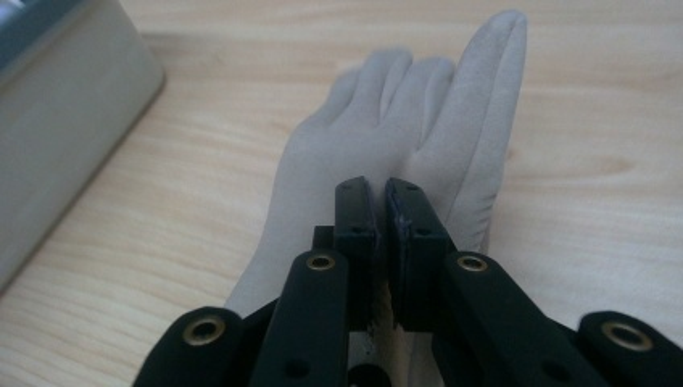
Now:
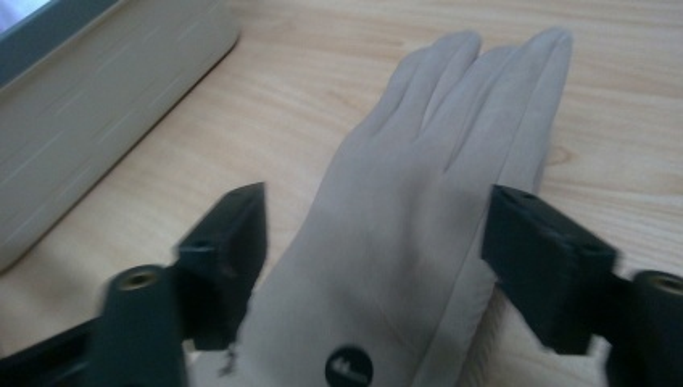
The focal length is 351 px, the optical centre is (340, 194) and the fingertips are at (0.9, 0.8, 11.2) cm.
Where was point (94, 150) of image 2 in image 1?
[17, 230]
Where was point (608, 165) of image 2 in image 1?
[544, 156]
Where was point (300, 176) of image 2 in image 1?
[257, 216]
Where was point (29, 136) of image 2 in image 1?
out of view
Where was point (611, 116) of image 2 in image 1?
[538, 111]
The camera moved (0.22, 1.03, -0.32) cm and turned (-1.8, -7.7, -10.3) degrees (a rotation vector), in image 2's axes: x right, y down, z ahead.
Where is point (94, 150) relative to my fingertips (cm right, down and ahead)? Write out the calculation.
Same point in image 1: (17, 230)
Lens distortion: small
Corrected for the turn = (17, 230) rotated by (1.8, 7.7, 10.3) degrees = (95, 167)
Shift in y = 167 − 150 = 17 px
Pixels from centre = 167 − 194 = -27 px
Depth = (focal length × move down − pixels from centre × move ahead) / shift = (351 × 1.03 − (-27) × (-0.32)) / 17 = (361.53 − 8.64) / 17 = 352.89 / 17 = 20.8 cm
Right of the camera = (x − centre x) × depth / focal length = (94 − 340) × 20.8 / 351 = -14.6 cm
Down from the camera = (y − centre y) × depth / focal length = (150 − 194) × 20.8 / 351 = -2.6 cm
From the fingertips = (right, down, depth) − fingertips = (-14.6, -2.6, 20.8) − (0.9, 0.8, 11.2) = (-15.5, -3.4, 9.6) cm
Would closing now pinch that exact spot? no
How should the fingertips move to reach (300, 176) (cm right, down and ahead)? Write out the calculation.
Same point in image 1: (257, 216)
Lens distortion: small
Corrected for the turn = (257, 216) rotated by (1.8, 7.7, 10.3) degrees = (304, 194)
Shift in y = 194 − 176 = 18 px
Pixels from centre = 194 − 194 = 0 px
Depth = (focal length × move down − pixels from centre × move ahead) / shift = (351 × 1.03 − 0 × (-0.32)) / 18 = (361.53 − 0) / 18 = 361.53 / 18 = 20.1 cm
Right of the camera = (x − centre x) × depth / focal length = (300 − 340) × 20.1 / 351 = -2.3 cm
Down from the camera = (y − centre y) × depth / focal length = (176 − 194) × 20.1 / 351 = -1.0 cm
From the fingertips = (right, down, depth) − fingertips = (-2.3, -1.0, 20.1) − (0.9, 0.8, 11.2) = (-3.2, -1.8, 8.9) cm
Would closing now pinch that exact spot? no
